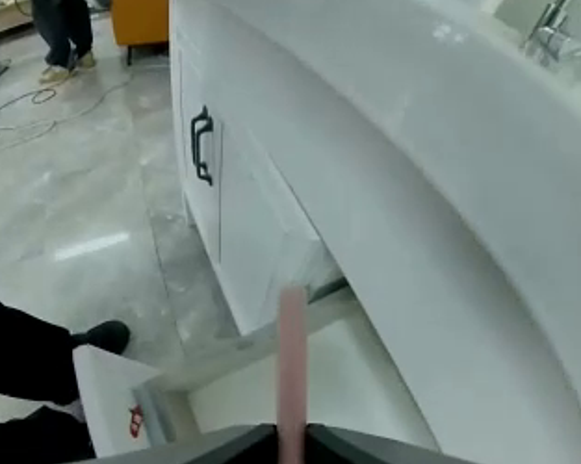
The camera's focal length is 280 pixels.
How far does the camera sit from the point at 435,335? The point at 435,335 sits about 0.117 m away.
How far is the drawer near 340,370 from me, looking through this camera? Depth: 0.246 m.
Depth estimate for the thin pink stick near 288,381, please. Somewhere near 0.097 m.
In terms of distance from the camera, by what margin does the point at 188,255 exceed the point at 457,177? That's about 0.811 m.
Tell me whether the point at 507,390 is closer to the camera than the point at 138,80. yes
